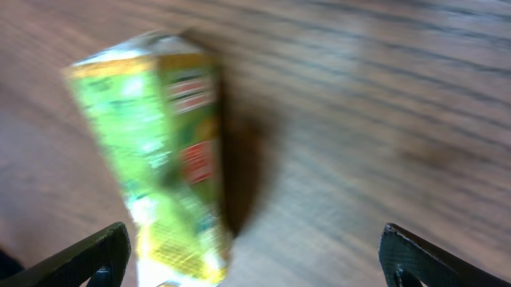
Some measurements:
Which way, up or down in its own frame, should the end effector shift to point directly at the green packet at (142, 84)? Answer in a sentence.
For pointing at the green packet at (142, 84), the required vertical shift in the gripper frame is up.
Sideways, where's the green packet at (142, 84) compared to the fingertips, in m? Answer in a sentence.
The left-right offset of the green packet at (142, 84) with respect to the end effector is 0.04 m left.
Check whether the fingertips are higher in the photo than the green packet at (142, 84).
No.
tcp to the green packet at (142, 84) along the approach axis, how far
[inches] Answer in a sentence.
The axial distance from the jaws to the green packet at (142, 84) is 1 in.
